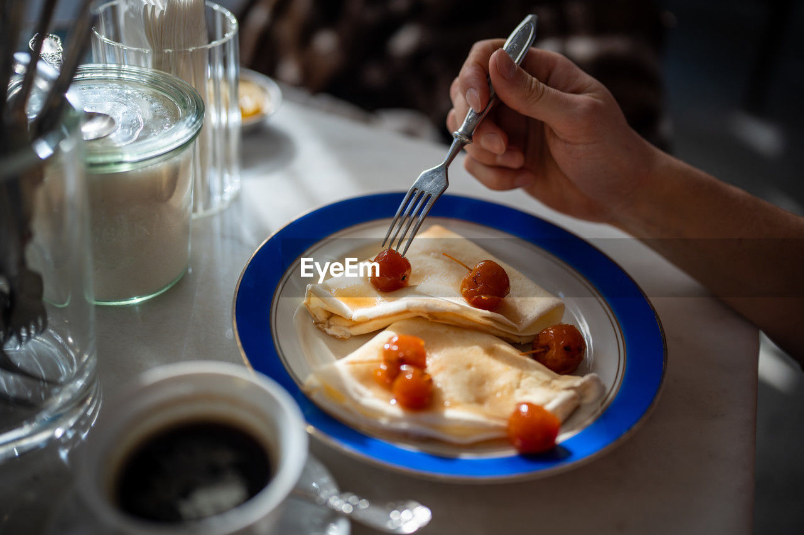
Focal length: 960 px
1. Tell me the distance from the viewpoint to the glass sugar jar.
47.3 cm
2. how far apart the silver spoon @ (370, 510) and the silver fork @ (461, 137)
24.7 cm
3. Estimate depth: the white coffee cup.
39.8 cm
